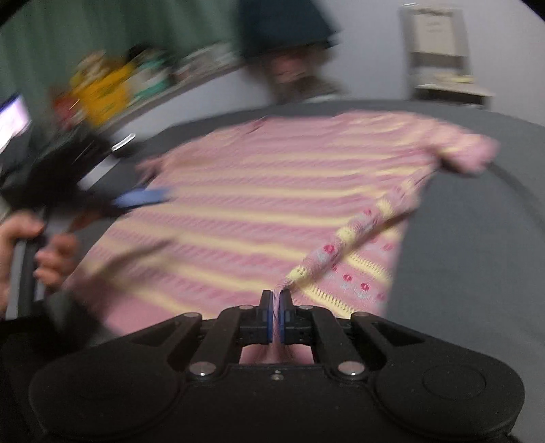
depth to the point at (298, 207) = 31.2 cm
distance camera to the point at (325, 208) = 29.8 cm
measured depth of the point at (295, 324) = 9.5 cm
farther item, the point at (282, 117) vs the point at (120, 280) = the point at (282, 117)
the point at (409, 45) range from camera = 107.8 cm
